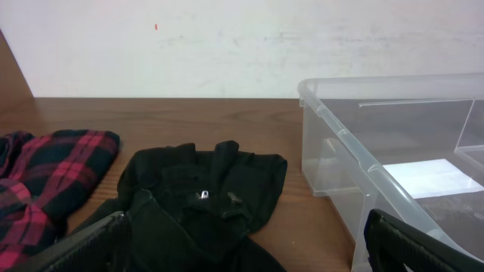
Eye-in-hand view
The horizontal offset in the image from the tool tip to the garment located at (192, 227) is 4.3 cm to the left.
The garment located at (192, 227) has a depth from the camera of 20.7 cm.
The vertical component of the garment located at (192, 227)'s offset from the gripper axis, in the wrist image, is 8.8 cm down.
